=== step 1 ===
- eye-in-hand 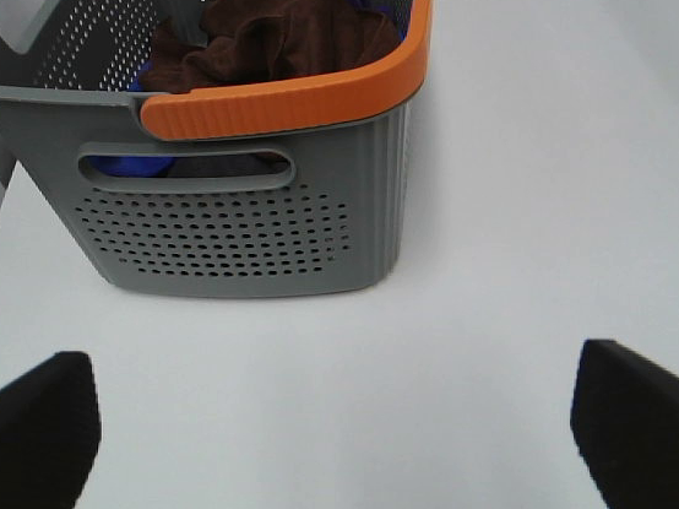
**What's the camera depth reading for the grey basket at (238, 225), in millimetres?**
362 millimeters.

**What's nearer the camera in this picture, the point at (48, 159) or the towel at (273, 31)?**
The point at (48, 159).

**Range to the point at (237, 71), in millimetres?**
489 millimeters.

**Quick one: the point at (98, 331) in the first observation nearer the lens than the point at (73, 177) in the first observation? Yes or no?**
No.

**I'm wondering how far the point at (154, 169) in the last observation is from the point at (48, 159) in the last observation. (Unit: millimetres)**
109 millimeters.

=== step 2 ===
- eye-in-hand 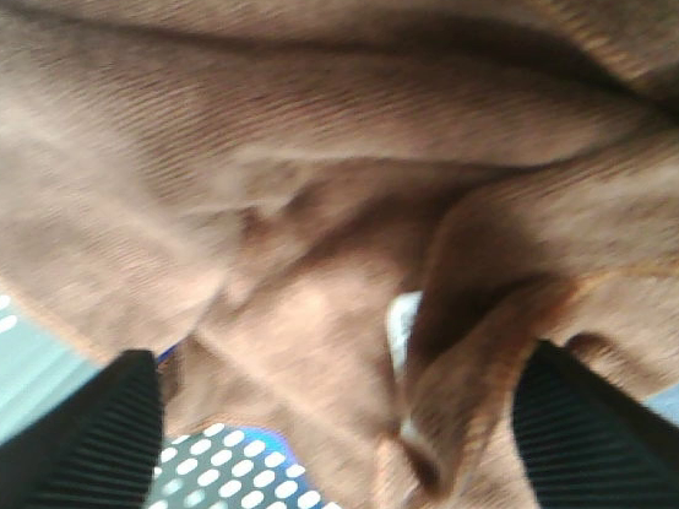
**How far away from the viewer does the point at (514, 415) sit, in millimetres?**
117 millimeters.

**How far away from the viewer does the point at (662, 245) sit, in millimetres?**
122 millimeters.

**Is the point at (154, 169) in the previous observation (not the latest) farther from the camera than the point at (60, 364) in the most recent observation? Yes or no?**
Yes.

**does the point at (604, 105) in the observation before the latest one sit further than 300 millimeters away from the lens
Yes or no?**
Yes.

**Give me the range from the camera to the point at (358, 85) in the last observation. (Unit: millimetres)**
120 millimeters.

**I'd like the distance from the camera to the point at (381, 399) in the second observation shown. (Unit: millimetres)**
164 millimeters.

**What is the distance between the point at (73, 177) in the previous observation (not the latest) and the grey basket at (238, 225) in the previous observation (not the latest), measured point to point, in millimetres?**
95 millimeters.

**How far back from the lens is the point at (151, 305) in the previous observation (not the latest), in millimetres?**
444 millimeters.

